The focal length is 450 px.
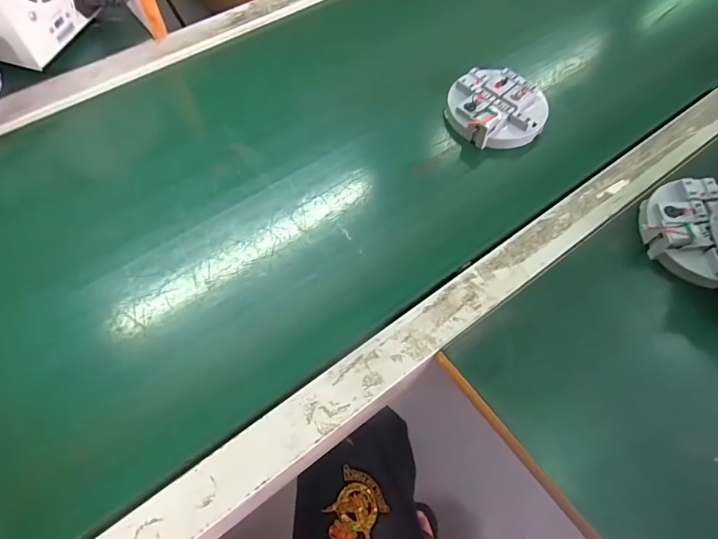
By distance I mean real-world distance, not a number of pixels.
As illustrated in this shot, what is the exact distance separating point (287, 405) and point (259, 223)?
17.0cm

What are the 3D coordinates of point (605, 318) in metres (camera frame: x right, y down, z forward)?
(0.212, 0.042, 0.387)

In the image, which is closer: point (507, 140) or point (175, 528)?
point (175, 528)

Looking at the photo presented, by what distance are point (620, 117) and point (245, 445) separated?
51.6 cm

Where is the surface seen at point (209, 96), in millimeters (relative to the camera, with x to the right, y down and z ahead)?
(-257, -296, 771)

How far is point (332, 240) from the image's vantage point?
1.323ft

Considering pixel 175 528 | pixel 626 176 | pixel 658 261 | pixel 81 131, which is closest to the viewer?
pixel 175 528

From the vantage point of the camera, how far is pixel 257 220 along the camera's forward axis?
417 mm

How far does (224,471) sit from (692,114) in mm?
566

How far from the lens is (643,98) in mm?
527

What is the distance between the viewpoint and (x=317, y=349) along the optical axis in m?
0.388

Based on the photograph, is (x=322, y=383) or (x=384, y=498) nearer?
(x=322, y=383)

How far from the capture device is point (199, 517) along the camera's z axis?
29.6 cm

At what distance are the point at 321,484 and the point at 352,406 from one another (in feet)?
0.683

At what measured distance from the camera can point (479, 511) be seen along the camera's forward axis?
92.9cm

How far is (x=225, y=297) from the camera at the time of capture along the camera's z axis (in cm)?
38.1

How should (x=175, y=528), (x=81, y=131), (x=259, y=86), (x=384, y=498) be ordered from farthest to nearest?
(x=259, y=86), (x=81, y=131), (x=384, y=498), (x=175, y=528)

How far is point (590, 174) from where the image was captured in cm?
45.6

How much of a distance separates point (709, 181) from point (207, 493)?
490 millimetres

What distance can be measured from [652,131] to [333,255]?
1.197 ft

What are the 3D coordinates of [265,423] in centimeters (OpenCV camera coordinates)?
(-6.8, 11.1, 32.5)

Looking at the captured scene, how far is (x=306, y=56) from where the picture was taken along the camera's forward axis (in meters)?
0.784

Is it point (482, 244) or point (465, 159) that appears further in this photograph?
point (465, 159)
